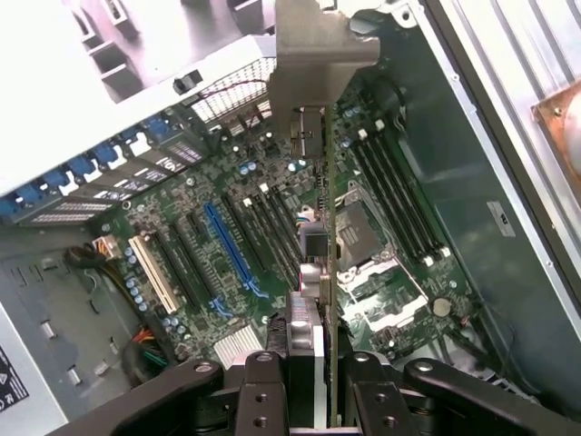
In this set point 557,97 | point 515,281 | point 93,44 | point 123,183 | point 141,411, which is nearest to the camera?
point 141,411

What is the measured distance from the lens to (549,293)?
0.798 ft

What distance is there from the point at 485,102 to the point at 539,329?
19.2 cm

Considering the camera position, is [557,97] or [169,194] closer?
[169,194]

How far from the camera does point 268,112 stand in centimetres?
34.7

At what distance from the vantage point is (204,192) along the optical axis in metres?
0.374

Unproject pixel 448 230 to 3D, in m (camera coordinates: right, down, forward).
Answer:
(0.165, 0.008, 0.371)

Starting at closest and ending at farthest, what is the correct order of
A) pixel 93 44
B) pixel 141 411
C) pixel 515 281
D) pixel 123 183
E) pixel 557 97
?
pixel 141 411 → pixel 515 281 → pixel 123 183 → pixel 93 44 → pixel 557 97

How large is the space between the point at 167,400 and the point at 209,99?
24.8 cm

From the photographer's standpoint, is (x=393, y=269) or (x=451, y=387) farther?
(x=393, y=269)

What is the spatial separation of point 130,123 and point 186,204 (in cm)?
15.7

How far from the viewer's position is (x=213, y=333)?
37.6 centimetres

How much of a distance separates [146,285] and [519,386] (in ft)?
1.329

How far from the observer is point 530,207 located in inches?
9.13

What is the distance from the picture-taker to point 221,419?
0.095m

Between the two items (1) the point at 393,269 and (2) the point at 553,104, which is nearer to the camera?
(1) the point at 393,269

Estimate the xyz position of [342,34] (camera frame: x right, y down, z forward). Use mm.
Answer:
(13, -47, 89)

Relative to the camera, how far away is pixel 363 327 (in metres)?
0.378

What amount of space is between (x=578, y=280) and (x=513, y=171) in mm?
85

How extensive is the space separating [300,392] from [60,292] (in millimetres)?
258

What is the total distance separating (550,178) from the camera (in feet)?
1.345

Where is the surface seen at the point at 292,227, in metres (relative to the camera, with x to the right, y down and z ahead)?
(0.003, 0.006, 0.374)

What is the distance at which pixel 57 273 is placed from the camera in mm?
294
